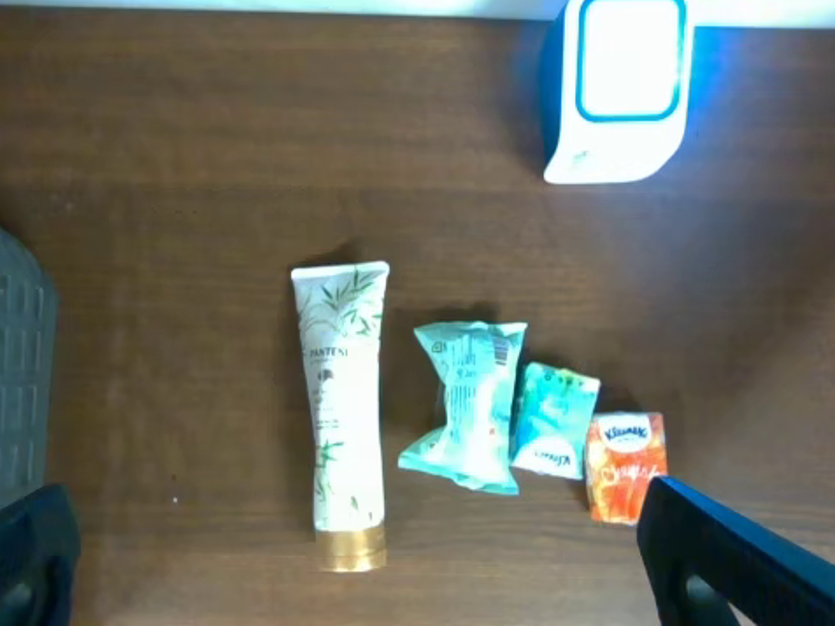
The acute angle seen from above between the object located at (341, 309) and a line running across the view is 89°.
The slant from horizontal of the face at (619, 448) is 10°.
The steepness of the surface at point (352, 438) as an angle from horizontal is 20°.
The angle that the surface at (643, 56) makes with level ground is 18°.
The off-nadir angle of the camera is 10°.
